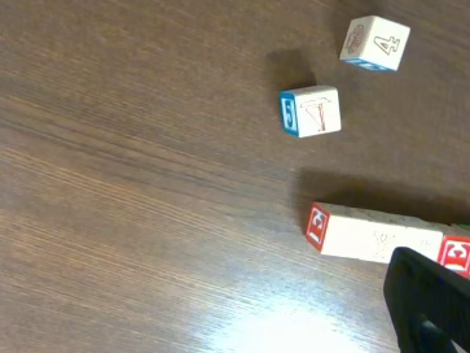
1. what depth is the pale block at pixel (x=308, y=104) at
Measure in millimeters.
Depth: 282 mm.
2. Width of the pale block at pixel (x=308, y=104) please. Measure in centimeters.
3.9 cm, roughly.
